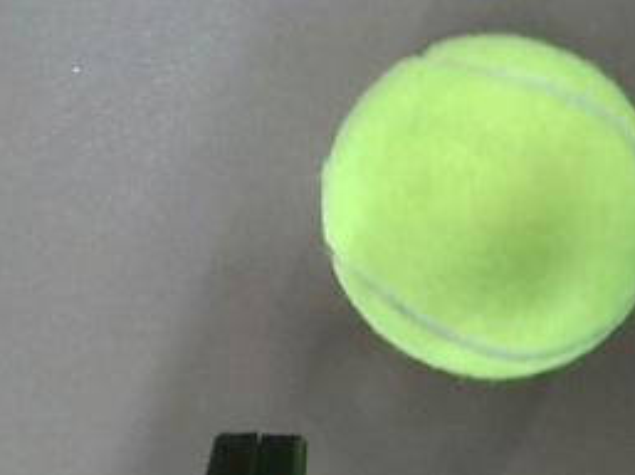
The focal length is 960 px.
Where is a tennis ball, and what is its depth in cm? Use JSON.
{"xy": [492, 189], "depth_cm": 16.3}
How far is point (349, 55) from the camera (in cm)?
21.4
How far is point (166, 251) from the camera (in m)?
0.220
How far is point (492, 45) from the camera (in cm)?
17.9
